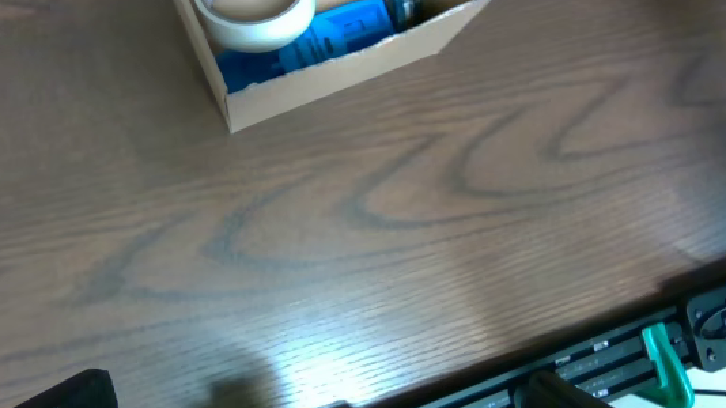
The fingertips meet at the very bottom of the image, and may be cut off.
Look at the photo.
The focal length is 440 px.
to get to the tape roll at pixel column 261, row 36, which way does the gripper go and how far on each axis
Roughly is fine. Left: 4 centimeters, up: 6 centimeters, forward: 28 centimeters.
